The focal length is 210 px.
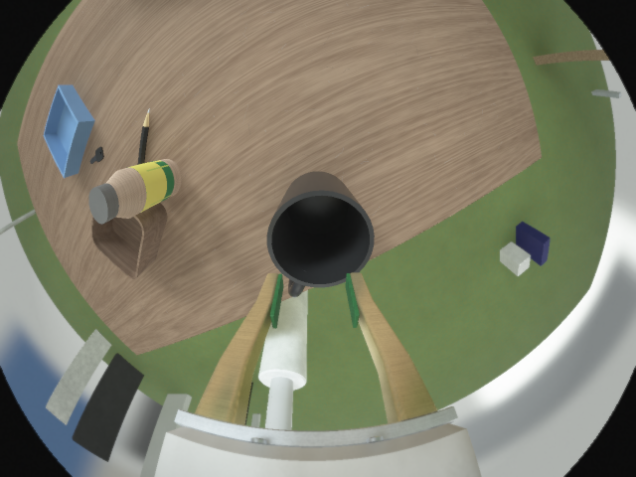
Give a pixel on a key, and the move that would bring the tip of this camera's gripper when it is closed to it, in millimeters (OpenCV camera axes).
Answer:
(97, 155), offset (-304, -141, 37)

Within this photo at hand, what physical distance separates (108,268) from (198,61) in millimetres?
358

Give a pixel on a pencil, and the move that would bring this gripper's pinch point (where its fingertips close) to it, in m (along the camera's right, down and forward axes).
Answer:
(143, 139), offset (-0.194, -0.136, 0.037)

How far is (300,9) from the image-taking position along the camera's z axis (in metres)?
0.123

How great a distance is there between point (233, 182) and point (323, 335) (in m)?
1.306

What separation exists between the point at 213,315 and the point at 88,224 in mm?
277

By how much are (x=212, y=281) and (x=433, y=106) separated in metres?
0.335

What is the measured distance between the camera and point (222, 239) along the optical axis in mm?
228

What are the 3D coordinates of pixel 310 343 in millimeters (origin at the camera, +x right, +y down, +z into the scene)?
(-51, 717, 1335)

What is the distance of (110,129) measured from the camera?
0.156 meters

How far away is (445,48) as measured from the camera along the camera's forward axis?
0.136 metres

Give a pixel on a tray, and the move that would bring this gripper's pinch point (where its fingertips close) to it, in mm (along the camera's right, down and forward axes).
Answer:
(127, 239), offset (-271, -23, 93)

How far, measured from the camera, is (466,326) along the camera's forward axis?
1383 mm

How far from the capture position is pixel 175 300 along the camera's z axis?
0.268 metres

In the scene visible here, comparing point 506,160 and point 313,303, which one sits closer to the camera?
point 506,160

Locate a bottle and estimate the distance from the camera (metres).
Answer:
[134,190], 0.125 metres

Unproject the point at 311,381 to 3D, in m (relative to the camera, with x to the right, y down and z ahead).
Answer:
(-0.057, 1.257, 1.586)

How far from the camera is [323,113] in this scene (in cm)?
17.6

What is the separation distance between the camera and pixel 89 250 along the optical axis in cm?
22.9

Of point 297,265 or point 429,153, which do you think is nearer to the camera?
point 297,265

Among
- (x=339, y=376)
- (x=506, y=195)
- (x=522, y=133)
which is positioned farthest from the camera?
(x=339, y=376)

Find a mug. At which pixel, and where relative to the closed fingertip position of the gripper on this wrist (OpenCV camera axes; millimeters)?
[319,234], offset (4, -30, 96)
